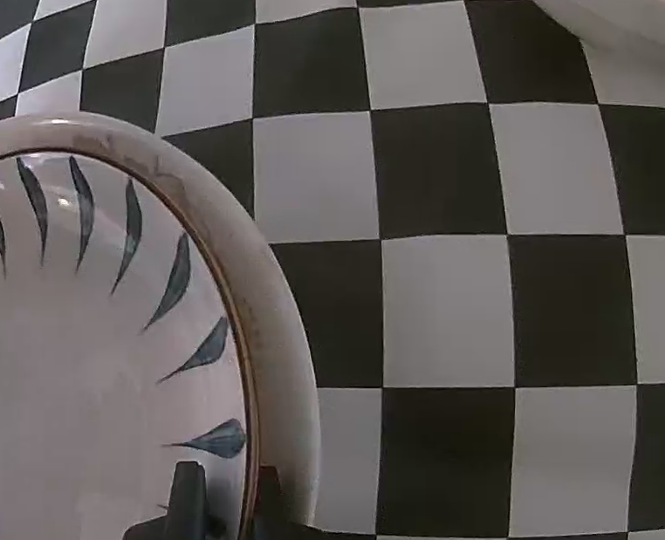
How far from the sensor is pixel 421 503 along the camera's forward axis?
0.478 feet

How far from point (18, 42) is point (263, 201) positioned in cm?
16.7

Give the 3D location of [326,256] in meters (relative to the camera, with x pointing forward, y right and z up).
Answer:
(0.166, -0.002, 0.004)

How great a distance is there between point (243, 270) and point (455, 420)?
0.247ft

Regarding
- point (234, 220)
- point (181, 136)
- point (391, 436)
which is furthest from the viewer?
point (181, 136)

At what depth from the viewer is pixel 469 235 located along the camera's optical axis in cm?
15.9

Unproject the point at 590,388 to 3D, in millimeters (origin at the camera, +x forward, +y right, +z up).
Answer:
(144, 78, -32)

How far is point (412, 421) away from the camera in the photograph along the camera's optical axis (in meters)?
0.152

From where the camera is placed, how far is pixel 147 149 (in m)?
0.138

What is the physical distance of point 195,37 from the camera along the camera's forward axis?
0.194 metres

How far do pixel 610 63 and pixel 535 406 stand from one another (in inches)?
4.69

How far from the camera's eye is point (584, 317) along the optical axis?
148 millimetres

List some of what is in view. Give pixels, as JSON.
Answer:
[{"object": "larger plain white plate", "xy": [287, 310]}]

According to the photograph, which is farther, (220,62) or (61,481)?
(220,62)

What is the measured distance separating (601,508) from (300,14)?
0.636ft

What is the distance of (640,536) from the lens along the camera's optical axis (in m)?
0.130

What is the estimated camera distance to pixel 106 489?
0.131 m

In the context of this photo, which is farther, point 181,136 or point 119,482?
point 181,136
